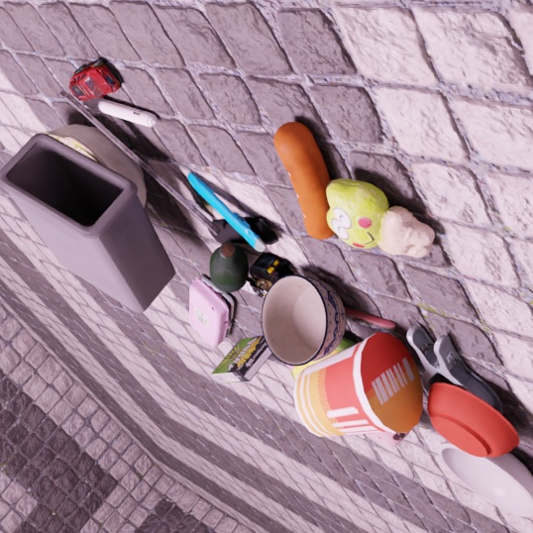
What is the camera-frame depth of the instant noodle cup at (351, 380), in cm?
114.6
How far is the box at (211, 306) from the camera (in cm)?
153.5
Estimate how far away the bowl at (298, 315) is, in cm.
116.0
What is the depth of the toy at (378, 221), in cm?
90.1
